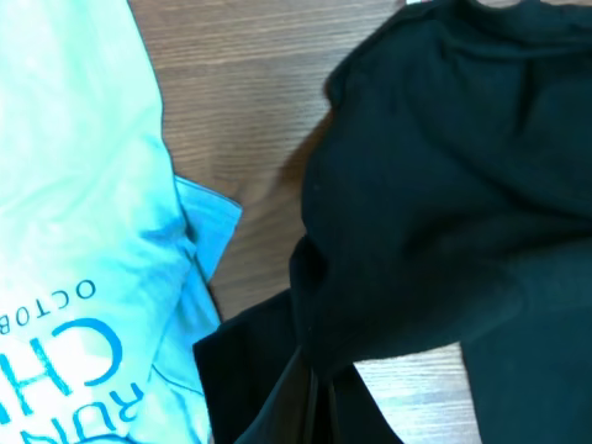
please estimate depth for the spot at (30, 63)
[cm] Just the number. 29
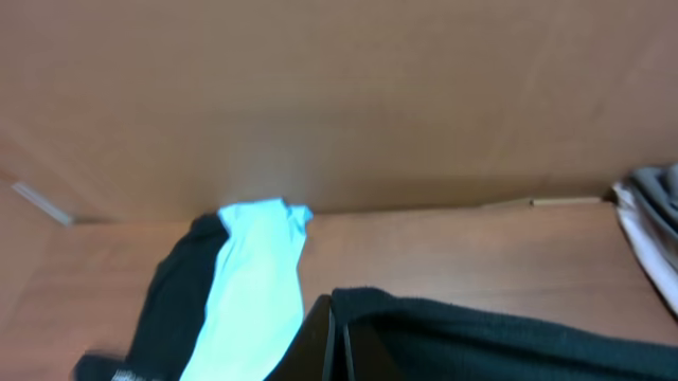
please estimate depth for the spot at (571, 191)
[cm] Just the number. 66
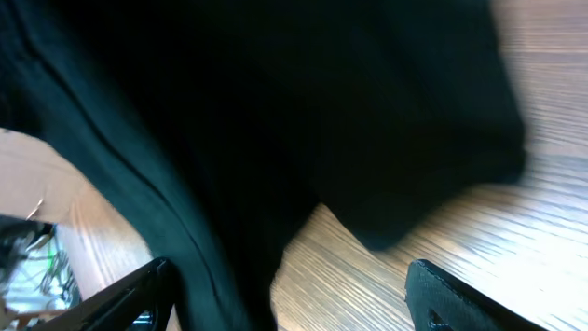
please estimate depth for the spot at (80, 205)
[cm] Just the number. 79
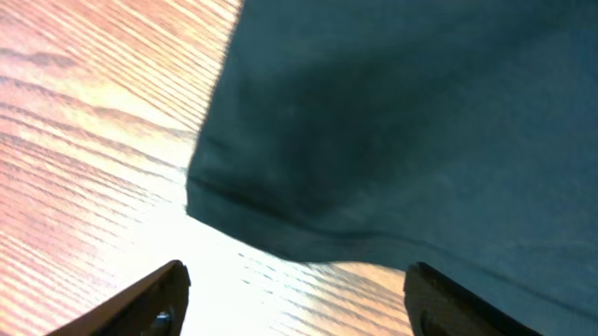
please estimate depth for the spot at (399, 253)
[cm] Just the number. 17
